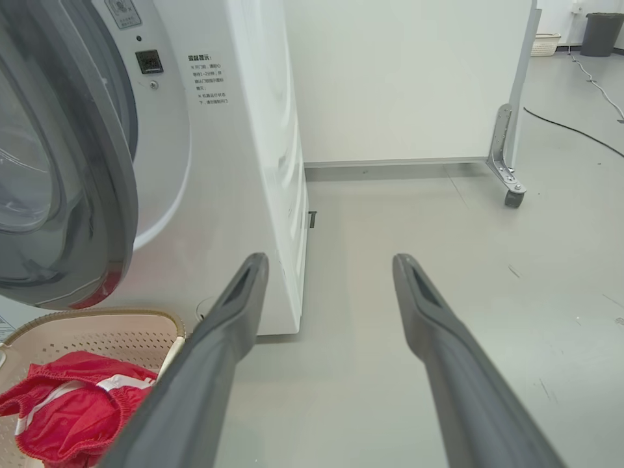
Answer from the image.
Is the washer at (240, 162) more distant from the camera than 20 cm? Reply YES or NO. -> YES
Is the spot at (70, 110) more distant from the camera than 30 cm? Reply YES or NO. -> NO
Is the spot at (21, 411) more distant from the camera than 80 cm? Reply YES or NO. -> NO
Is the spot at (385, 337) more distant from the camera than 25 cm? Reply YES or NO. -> YES
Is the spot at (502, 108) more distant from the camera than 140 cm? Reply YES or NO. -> NO
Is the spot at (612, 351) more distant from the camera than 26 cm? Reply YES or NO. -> YES
